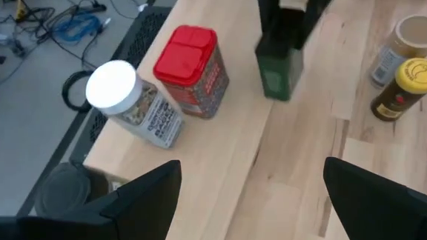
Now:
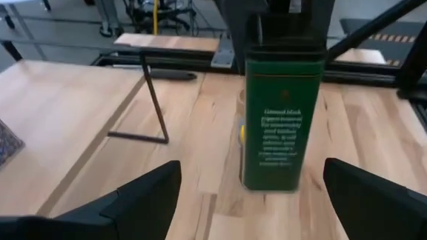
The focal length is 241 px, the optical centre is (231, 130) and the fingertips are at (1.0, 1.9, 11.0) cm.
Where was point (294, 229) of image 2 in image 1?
[420, 159]
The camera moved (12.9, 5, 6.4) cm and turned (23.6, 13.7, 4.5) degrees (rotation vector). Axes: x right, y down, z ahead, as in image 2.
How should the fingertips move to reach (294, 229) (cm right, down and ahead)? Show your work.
Same point in image 1: (420, 159)
Lens distortion: small
Without the rotation = (420, 159) rotated by (-23.6, -13.7, -4.5) degrees = (362, 245)
Disparity in x = 362 - 294 = 68 px
Pixels from centre = 362 - 231 = 131 px
Depth = (focal length · move right - pixels from centre · move ahead) / disparity = (241 · 12.9 - 131 · 6.4) / 68 = (3108.9 - 838.4) / 68 = 2270.5 / 68 = 33.4 cm
Right of the camera = (x - centre x) · depth / focal length = (294 - 231) · 33.4 / 241 = 8.7 cm
Down from the camera = (y - centre y) · depth / focal length = (229 - 130) · 33.4 / 241 = 13.7 cm
Offset = (right, down, depth) - fingertips = (8.7, 13.7, 33.4) - (1.0, 1.9, 11.0) = (7.7, 11.8, 22.4) cm
Between the fingers? no
